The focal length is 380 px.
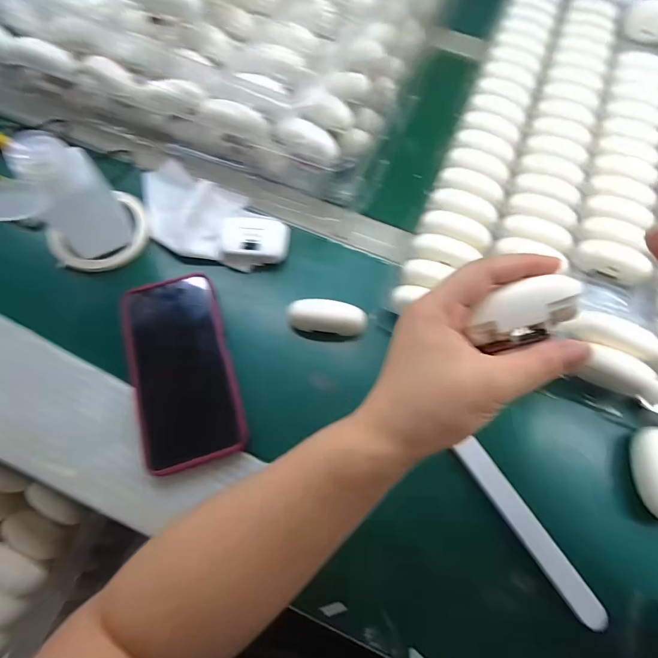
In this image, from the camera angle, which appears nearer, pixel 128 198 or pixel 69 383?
pixel 69 383

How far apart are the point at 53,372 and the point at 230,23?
37.1 centimetres

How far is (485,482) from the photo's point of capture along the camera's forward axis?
0.30 m

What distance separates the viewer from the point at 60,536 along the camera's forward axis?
395 mm

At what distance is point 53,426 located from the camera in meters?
0.30

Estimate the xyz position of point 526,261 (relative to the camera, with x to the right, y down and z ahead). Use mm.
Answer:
(106, -36, 203)

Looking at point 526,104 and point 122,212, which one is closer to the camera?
point 122,212

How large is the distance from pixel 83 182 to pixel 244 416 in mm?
236

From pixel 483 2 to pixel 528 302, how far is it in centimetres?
60.6

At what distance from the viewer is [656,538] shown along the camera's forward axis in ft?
0.96

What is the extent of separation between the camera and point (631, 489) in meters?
0.31

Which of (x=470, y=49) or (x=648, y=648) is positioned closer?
(x=648, y=648)

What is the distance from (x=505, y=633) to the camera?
0.888 ft

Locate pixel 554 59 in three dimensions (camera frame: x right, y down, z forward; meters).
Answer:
(0.283, -0.338, 0.476)

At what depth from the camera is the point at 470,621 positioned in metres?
0.28

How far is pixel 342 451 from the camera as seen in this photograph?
0.661 feet

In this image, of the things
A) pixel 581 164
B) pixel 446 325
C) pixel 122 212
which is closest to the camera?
pixel 446 325

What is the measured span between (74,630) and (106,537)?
0.23m

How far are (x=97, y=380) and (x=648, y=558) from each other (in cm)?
45.5

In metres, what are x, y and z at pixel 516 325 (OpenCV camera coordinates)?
(0.101, -0.002, 0.203)

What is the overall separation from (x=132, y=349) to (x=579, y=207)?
456 mm

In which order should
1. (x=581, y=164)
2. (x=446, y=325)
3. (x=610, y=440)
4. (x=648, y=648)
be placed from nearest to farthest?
(x=446, y=325) → (x=648, y=648) → (x=610, y=440) → (x=581, y=164)

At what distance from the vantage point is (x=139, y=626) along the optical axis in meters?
0.22
